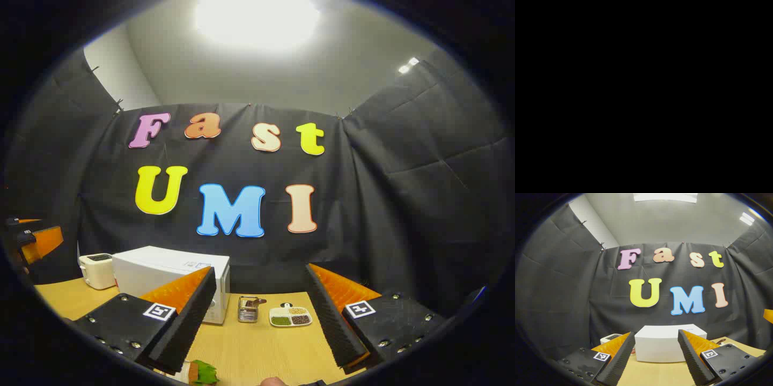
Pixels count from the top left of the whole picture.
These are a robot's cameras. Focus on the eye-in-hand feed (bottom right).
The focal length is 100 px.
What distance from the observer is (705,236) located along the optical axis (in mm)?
1846

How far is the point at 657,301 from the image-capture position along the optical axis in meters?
0.90

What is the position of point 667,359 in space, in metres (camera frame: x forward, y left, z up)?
(0.402, -0.125, -0.483)

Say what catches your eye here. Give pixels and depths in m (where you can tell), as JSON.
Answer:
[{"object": "wooden table", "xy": [657, 375]}, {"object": "white microwave", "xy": [660, 346], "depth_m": 0.430}]

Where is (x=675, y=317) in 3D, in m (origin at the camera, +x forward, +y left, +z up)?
(0.821, -0.291, -0.307)

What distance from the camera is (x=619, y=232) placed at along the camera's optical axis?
88.24 inches

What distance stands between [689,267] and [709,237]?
2.12 meters

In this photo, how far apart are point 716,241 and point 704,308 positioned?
2647 millimetres

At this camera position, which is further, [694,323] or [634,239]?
[634,239]

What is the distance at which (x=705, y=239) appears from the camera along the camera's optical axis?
76.38 inches

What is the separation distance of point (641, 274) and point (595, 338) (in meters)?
1.03

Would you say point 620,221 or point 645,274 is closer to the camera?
point 645,274

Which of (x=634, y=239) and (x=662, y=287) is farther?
(x=634, y=239)

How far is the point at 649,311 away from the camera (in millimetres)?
887

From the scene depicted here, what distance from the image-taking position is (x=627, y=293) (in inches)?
38.40

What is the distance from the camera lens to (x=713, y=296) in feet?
2.61

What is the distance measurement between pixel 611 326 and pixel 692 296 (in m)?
0.93

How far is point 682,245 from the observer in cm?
110.8
